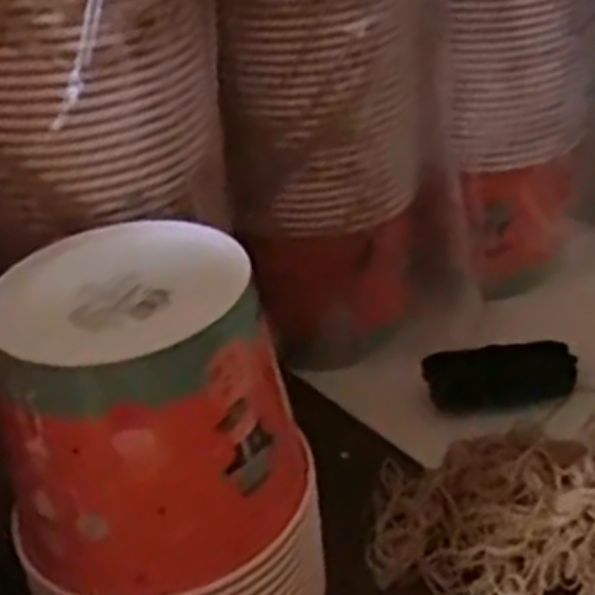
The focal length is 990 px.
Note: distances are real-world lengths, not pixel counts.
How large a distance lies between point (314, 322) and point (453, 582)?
22.9 cm

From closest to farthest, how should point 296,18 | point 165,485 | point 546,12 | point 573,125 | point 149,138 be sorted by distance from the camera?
point 165,485 → point 149,138 → point 296,18 → point 546,12 → point 573,125

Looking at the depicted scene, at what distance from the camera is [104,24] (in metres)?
0.509

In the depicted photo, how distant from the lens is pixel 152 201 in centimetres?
57.7

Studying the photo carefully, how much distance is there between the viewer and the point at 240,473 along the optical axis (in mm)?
498

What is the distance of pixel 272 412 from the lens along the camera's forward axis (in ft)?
1.692

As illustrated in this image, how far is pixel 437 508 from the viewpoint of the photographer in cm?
62.6

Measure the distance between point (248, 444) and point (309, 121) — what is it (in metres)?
0.252

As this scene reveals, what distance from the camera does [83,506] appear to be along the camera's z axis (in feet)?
1.578

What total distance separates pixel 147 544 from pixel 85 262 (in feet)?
0.477

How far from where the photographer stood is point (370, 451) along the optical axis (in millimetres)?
720

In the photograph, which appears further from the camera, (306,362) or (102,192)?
(306,362)

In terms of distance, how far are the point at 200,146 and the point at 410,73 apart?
17.9 centimetres

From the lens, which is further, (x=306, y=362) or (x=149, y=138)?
(x=306, y=362)

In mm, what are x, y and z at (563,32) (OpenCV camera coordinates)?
(199, -198, 718)

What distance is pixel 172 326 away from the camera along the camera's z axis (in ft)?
1.567

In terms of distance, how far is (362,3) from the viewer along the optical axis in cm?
61.4

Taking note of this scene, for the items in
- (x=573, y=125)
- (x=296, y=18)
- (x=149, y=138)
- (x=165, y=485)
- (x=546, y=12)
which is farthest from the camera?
(x=573, y=125)

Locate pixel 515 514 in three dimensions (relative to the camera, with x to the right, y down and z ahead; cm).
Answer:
(13.2, 13.1, 59.7)

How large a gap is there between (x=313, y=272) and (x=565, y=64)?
25.3cm

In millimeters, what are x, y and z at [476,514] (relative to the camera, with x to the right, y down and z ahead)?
(111, 134, 612)

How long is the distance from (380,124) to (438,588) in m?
0.302
